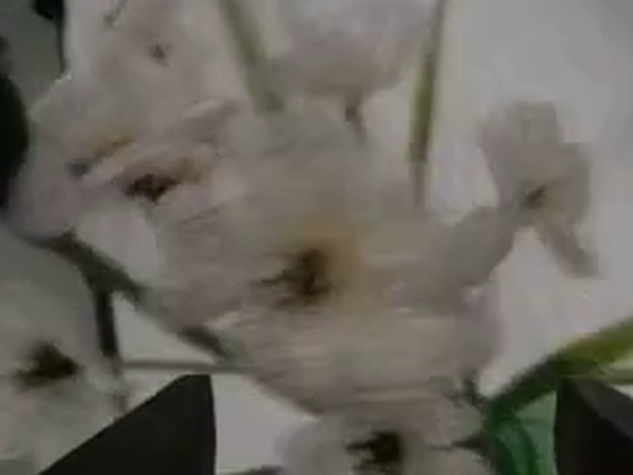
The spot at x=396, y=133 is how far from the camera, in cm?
46.5 centimetres
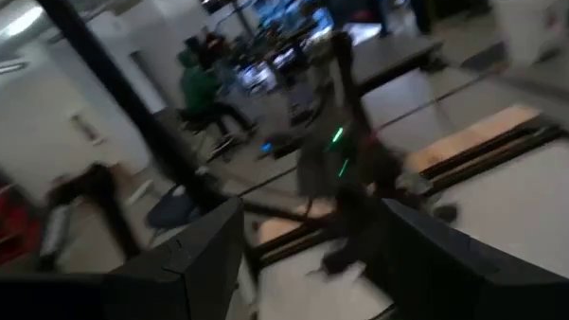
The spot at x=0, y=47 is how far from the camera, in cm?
416.9 centimetres
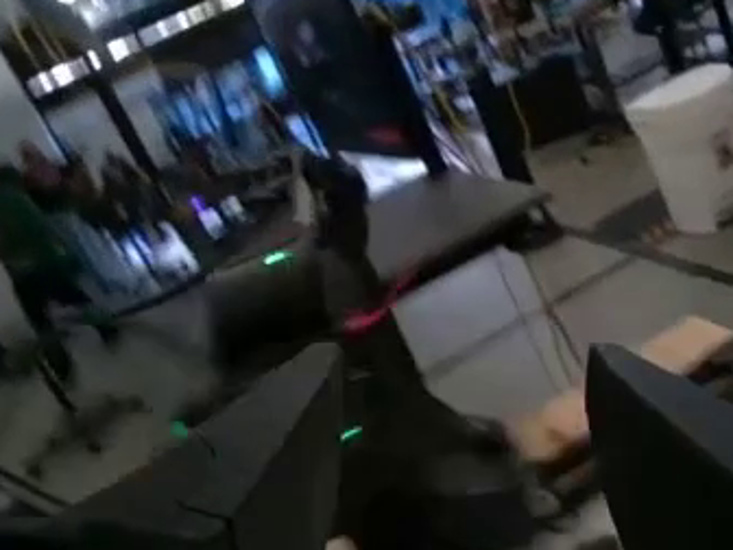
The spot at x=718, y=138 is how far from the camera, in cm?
278.8 centimetres
